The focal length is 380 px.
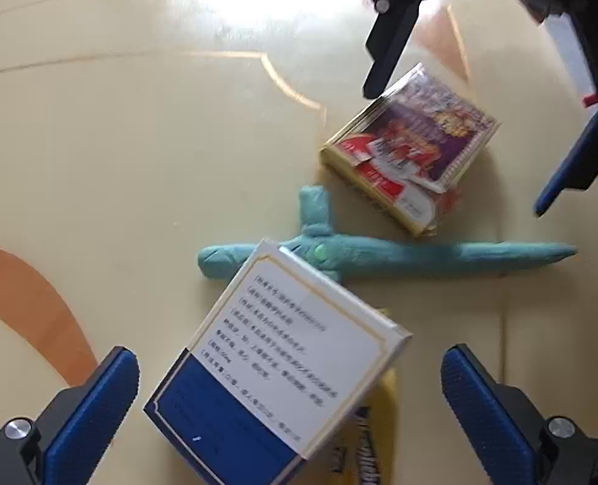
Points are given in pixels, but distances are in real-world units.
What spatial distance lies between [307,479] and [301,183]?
0.136 m

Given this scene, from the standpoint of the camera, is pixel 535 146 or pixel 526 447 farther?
pixel 535 146

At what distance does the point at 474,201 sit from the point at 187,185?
0.487ft

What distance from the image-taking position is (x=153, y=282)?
164 millimetres

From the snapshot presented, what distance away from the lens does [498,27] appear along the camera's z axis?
9.80 inches

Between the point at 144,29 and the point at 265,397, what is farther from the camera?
the point at 144,29

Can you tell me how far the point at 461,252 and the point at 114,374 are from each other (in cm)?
14.9

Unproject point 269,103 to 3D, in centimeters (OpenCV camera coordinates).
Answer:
(-1.6, -7.8, 20.2)

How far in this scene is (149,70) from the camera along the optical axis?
0.210 meters

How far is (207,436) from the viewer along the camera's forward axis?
114mm

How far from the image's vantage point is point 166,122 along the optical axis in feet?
0.640

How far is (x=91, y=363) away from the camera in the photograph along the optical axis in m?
0.148

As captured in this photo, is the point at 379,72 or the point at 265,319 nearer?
the point at 265,319

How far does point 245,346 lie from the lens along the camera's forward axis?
0.120 m

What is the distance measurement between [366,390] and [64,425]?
0.274ft

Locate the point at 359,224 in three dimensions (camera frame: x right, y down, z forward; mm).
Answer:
(29, -9, 178)

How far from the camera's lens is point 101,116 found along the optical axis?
7.71 inches

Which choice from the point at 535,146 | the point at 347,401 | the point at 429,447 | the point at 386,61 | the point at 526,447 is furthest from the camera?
the point at 535,146

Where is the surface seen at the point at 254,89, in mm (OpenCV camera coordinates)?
(-25, -88, 205)

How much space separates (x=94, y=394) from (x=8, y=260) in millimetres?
134

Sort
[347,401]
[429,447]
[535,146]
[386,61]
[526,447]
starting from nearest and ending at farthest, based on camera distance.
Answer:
1. [526,447]
2. [347,401]
3. [429,447]
4. [386,61]
5. [535,146]

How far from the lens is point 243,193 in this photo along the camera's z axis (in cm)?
18.1

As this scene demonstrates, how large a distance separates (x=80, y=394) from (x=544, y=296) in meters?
0.207
